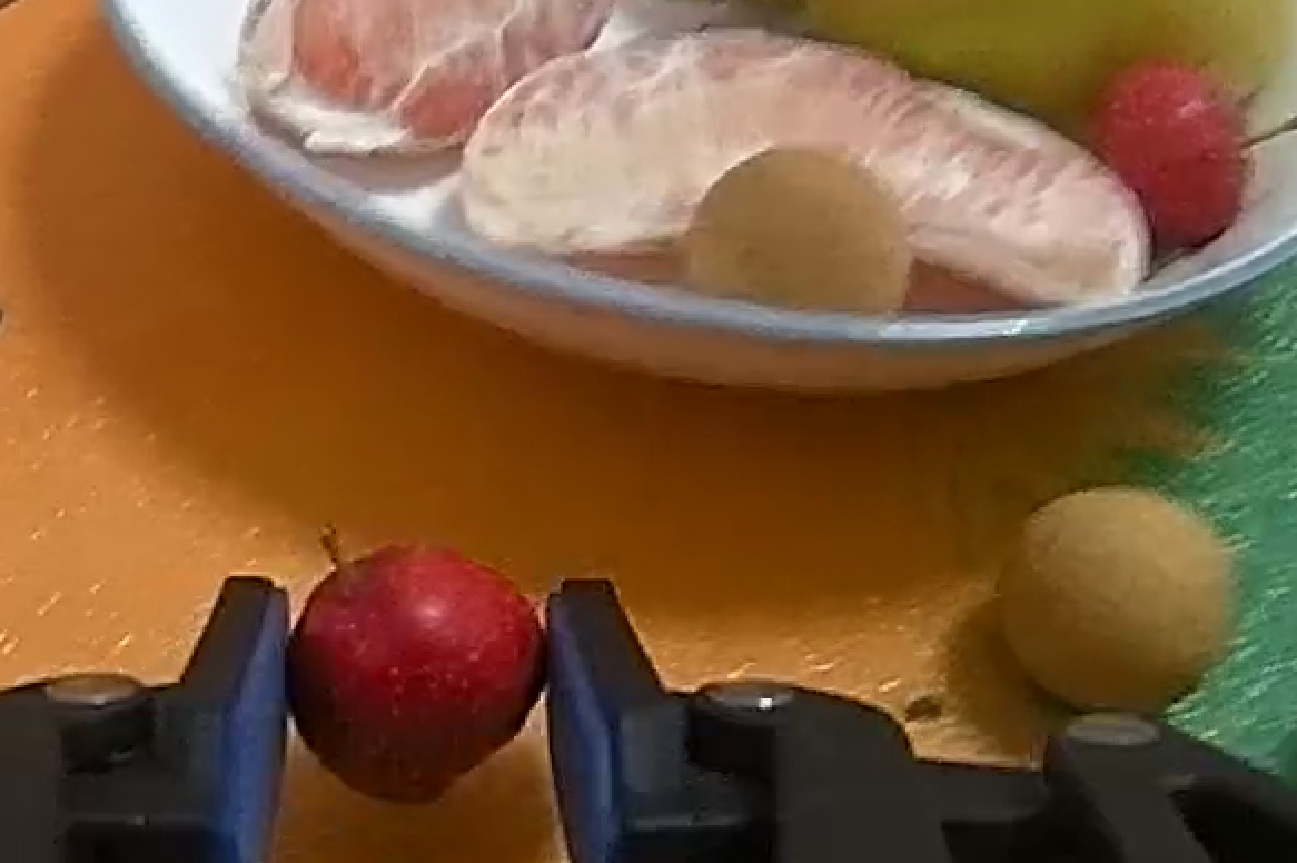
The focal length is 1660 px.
- If a vertical crop line were drawn between the small red fruit at (417, 670) and the small tan round fruit at (795, 230), which side, right or left, should you keep to retain the small red fruit at (417, 670)?
- left
- Starting at the small red fruit at (417, 670) in the picture, which direction, left or right, leads horizontally to the loose tan fruit at (1117, 597)?
- right
- If a pointer landed on the small tan round fruit at (795, 230) when it was meant for the loose tan fruit at (1117, 597), which direction would correct it, right or left?
- right
